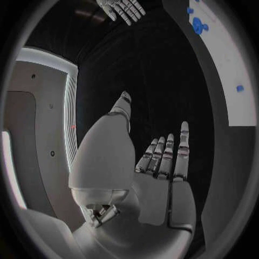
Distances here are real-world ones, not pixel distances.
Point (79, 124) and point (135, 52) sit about 116 cm from each other.
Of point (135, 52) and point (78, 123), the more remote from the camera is point (78, 123).
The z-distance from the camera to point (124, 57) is 63 cm.
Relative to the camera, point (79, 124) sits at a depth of 106 cm.
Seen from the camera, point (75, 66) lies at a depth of 106 cm.
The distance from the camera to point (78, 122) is 109 cm.
